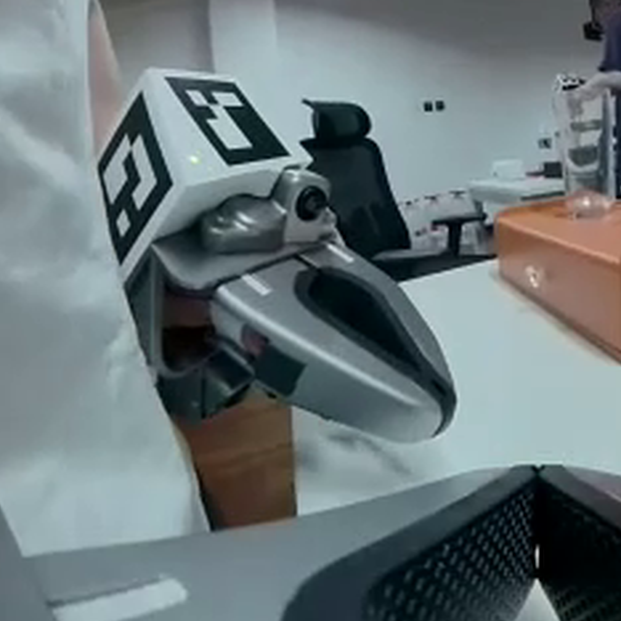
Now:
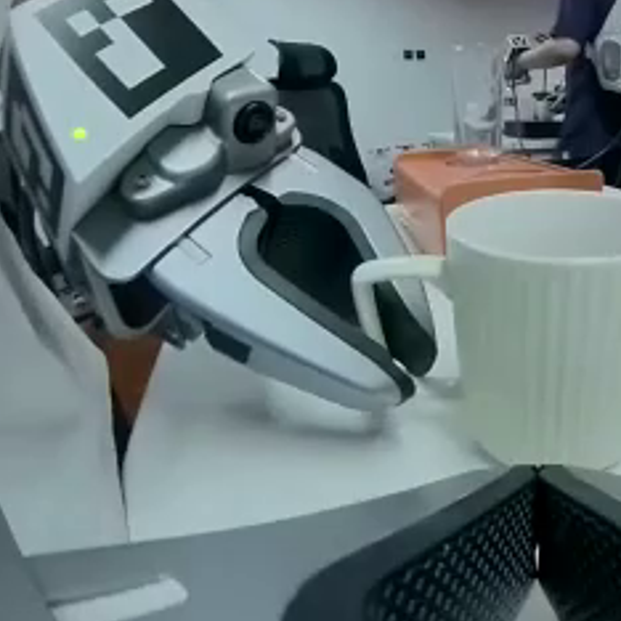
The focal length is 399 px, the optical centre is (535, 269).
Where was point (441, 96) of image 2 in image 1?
[466, 144]
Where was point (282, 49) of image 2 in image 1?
[316, 108]
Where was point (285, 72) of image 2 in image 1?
[320, 132]
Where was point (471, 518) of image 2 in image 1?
on the gripper
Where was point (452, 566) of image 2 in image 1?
on the gripper
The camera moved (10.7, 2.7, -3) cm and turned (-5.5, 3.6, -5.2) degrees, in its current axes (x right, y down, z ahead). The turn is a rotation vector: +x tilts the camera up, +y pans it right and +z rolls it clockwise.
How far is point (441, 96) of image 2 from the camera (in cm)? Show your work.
Match in image 1: (466, 144)
Lens distortion: too large to triangulate
Estimated depth ≈ 370.9 cm
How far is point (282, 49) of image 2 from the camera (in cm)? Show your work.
Match in image 1: (316, 108)
Lens distortion: too large to triangulate
Estimated depth ≈ 118.7 cm
